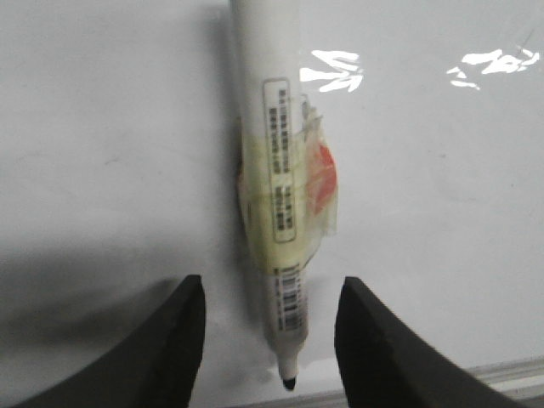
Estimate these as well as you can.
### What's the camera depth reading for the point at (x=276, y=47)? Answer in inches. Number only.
3.6

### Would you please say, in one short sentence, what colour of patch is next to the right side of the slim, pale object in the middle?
A red patch is next to its right side.

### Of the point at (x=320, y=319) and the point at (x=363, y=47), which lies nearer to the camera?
point at (x=363, y=47)

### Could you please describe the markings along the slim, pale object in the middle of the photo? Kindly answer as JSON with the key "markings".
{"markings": "dark printed blocks in a row along its length, some of them inside thin dark outlines"}

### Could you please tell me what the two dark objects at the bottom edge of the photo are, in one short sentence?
They are the two black fingers of the gripper.

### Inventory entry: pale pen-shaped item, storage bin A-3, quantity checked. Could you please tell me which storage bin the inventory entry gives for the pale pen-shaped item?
The entry gives storage bin A-3.

